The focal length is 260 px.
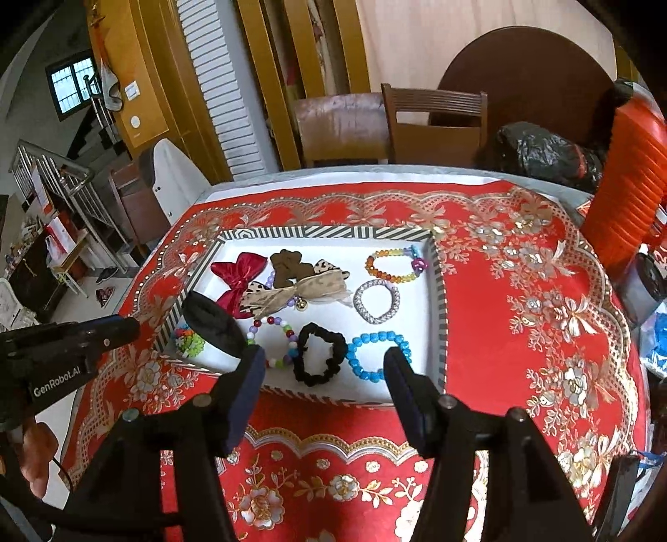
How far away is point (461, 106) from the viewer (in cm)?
62.8

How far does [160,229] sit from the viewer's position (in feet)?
3.151

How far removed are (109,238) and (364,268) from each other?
97.97 inches

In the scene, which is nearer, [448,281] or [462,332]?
[462,332]

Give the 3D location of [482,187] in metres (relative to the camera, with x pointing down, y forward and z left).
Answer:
(-0.205, 0.433, -0.337)

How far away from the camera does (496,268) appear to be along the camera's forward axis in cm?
30.0

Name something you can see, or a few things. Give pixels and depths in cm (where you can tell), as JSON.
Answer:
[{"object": "black scrunchie", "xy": [319, 354], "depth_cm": 26.8}, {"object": "striped tray", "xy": [437, 300], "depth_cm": 26.3}, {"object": "blue bead bracelet", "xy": [377, 354]}, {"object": "red bow", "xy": [237, 272], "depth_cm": 34.4}, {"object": "silver bracelet", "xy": [377, 302]}, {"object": "black pouch", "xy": [213, 321], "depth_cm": 27.0}]

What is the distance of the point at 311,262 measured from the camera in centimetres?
36.1

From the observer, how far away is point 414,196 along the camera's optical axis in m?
0.440

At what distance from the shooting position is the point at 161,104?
0.738 meters

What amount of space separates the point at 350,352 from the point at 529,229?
0.385 meters

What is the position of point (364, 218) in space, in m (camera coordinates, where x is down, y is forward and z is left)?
(-0.112, 0.414, -0.071)

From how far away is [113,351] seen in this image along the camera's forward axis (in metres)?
0.315

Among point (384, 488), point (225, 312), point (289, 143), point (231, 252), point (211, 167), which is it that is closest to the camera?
point (384, 488)

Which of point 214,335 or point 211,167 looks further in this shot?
point 211,167

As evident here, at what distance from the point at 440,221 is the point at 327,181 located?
0.259 m

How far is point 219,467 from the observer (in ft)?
0.646

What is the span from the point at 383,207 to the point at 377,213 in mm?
21
